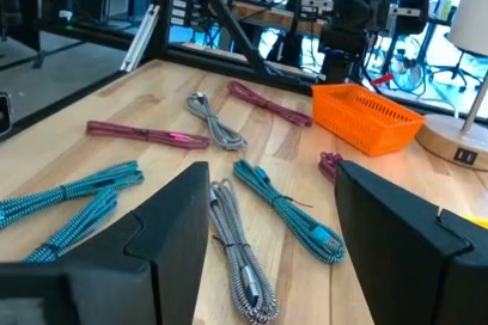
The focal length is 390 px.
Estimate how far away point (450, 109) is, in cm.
78.2
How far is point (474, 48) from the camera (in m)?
0.56
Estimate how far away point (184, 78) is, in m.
0.72
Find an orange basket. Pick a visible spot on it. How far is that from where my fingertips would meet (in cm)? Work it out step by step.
Where the fingertips would meet: at (282, 184), depth ≈ 10.9 cm
Orange basket: at (359, 116), depth ≈ 56.3 cm
Ahead = object depth - fingertip depth = 56.3 - 10.9 = 45.4 cm
Right of the fingertips ≈ 15.6 cm
Down from the fingertips ≈ -2.2 cm
Straight-line distance = √(ahead² + right² + down²) = √(45.4² + 15.6² + (-2.2)²) = 48.1 cm
